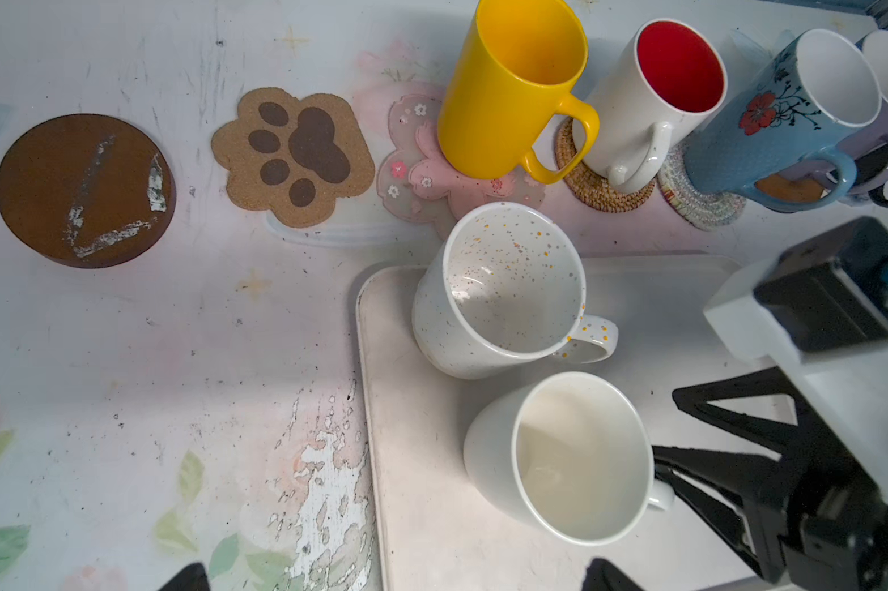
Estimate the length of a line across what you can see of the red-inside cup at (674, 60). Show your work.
Actual size ≈ 7.8 cm
Edge pixels: (644, 28), (716, 104)
Apparent size = sqrt((716 - 644)^2 + (104 - 28)^2) = 105 px
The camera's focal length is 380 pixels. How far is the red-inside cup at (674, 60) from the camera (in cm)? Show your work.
Depth = focal length * actual size / apparent size = 380 * 7.8 / 105 = 28.2 cm
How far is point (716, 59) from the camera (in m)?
0.295
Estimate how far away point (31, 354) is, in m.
0.247
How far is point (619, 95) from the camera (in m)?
0.302
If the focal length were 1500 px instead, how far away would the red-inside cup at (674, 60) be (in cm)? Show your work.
Depth = focal length * actual size / apparent size = 1500 * 7.8 / 105 = 111.4 cm
